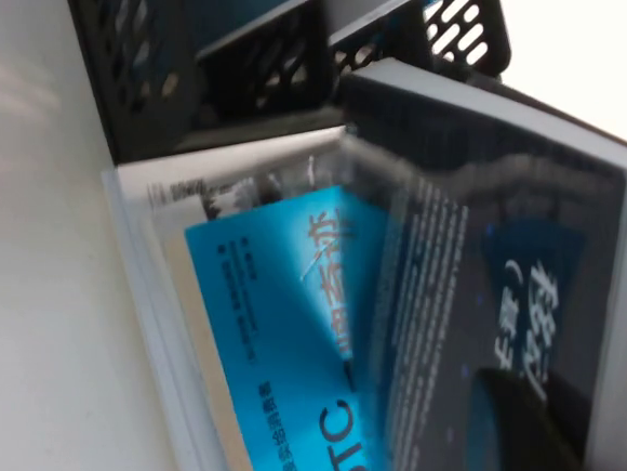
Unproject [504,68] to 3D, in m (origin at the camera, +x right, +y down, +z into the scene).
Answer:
(0.132, -0.115, 0.461)

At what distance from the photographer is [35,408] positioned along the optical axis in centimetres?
33.6

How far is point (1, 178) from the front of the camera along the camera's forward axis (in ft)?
1.131

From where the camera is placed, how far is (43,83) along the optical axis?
367 millimetres

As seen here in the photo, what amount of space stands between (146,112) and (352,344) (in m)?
0.169

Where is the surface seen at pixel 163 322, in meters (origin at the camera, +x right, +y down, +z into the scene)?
(-0.077, 0.045, 0.335)

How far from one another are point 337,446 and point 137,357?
0.124 m

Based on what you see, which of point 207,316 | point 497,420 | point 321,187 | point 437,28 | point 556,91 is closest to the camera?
point 497,420

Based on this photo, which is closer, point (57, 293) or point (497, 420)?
point (497, 420)

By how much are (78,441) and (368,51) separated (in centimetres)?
30.7

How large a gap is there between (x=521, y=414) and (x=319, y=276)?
0.894ft

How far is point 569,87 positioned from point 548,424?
0.725 meters

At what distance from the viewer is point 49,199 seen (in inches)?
14.08

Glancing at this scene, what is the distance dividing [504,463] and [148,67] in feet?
0.928

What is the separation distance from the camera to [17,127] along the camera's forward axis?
13.94 inches

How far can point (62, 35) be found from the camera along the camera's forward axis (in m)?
0.378

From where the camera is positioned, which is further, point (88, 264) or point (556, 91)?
point (556, 91)

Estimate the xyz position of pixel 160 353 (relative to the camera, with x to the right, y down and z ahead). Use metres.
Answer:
(-0.079, 0.061, 0.335)

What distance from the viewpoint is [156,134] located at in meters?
0.330

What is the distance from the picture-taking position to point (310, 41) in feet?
1.204

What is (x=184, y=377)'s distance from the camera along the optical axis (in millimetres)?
336

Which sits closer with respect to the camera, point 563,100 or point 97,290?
point 97,290

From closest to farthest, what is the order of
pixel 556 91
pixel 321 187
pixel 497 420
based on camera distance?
pixel 497 420, pixel 321 187, pixel 556 91
